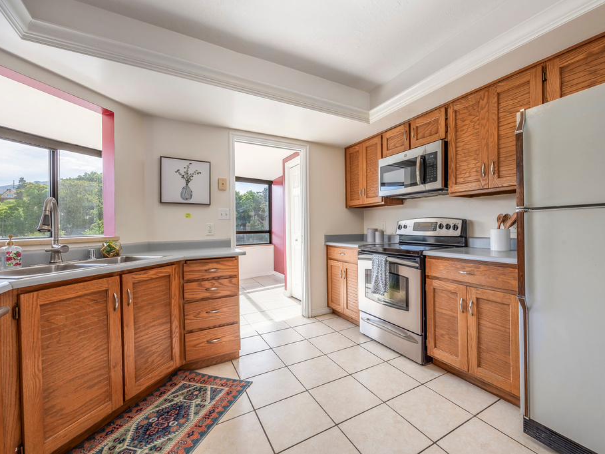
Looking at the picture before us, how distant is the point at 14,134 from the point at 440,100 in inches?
138

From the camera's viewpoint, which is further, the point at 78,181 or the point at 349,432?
the point at 78,181

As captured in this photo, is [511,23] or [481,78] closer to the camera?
[511,23]

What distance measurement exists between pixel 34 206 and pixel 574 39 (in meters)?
4.00

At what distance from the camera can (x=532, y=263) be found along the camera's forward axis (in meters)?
1.25

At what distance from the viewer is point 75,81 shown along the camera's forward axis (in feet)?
6.42

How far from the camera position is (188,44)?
1888mm

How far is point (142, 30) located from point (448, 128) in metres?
2.44

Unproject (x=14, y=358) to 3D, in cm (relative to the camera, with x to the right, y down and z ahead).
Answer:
(-125, 58, 118)

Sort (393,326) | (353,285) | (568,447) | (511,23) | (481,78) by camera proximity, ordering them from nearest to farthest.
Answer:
1. (568,447)
2. (511,23)
3. (481,78)
4. (393,326)
5. (353,285)

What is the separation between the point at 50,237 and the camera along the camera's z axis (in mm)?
2104

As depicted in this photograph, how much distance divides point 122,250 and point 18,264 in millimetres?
657

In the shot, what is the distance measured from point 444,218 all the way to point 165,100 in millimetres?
2777

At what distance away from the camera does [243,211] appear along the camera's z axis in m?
5.97

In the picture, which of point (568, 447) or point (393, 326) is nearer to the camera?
point (568, 447)

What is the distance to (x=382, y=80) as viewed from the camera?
2461 mm

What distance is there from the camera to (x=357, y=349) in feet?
7.70

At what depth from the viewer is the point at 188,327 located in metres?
2.13

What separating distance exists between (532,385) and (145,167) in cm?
329

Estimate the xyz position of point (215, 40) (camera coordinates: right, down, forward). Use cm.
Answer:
(-65, -142, 196)

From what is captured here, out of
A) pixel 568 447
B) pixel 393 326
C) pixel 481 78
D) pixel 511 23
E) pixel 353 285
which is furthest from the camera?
pixel 353 285

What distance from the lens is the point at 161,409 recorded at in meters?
1.69

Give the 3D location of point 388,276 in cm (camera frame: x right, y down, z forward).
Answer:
(81, 46, 231)
